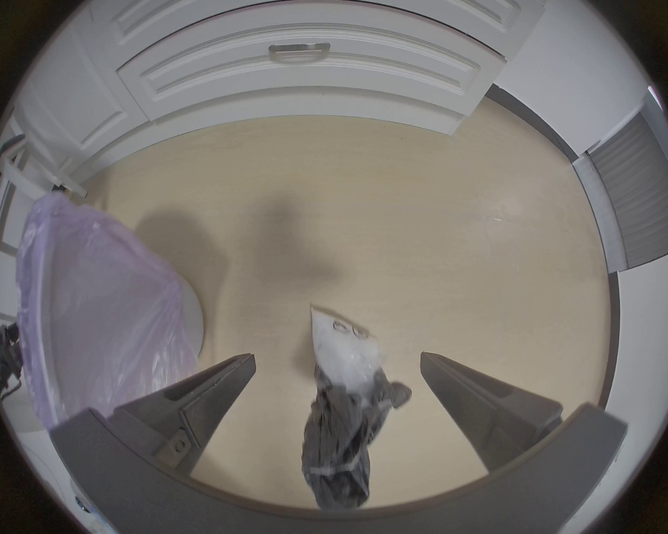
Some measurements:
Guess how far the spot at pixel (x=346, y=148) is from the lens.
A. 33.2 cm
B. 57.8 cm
A
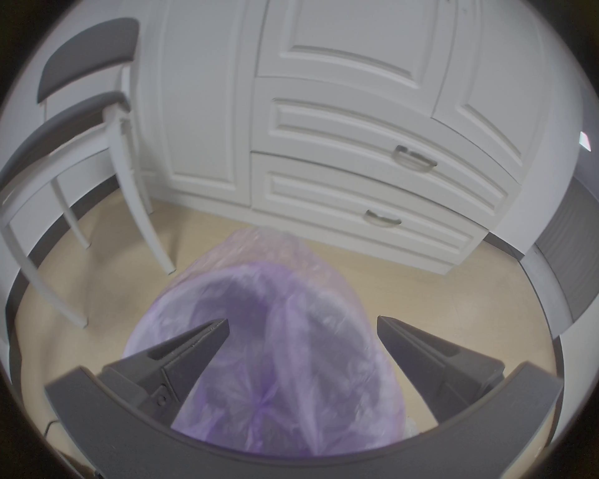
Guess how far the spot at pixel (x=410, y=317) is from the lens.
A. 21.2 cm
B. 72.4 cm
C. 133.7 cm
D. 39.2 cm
D
